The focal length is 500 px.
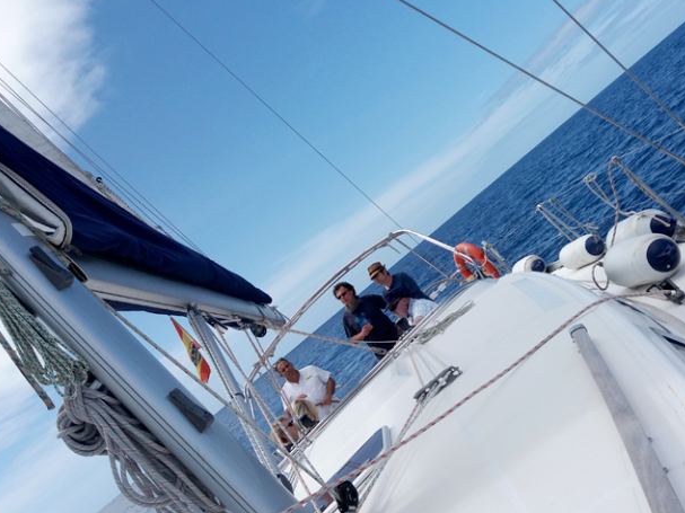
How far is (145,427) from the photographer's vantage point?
174 centimetres

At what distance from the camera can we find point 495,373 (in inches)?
111

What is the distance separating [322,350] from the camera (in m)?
50.5

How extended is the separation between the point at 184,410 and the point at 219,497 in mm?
335

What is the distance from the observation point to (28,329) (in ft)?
5.32

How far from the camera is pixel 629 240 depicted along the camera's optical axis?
480cm

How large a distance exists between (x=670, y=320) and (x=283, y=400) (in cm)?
323

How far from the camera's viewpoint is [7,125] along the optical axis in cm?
403

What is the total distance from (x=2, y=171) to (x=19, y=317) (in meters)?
0.73

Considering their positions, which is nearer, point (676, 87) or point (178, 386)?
point (178, 386)

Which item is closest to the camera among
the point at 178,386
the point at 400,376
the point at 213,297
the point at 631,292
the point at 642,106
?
the point at 178,386

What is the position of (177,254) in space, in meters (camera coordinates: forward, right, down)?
(3.13, -1.04, -0.01)

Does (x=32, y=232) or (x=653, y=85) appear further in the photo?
(x=653, y=85)

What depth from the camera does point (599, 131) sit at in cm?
4352

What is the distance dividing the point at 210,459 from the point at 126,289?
3.80ft

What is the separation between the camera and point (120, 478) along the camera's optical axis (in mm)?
1692

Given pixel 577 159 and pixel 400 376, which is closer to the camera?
pixel 400 376

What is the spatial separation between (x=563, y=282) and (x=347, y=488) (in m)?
2.61

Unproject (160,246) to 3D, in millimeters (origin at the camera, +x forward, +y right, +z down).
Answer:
(3059, -1120, -62)

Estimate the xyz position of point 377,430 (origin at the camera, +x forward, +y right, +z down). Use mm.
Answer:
(3328, 228, 1145)

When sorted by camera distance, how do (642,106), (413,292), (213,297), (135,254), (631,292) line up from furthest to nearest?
1. (642,106)
2. (413,292)
3. (631,292)
4. (213,297)
5. (135,254)

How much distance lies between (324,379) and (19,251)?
4670 millimetres

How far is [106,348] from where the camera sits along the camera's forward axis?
1680mm
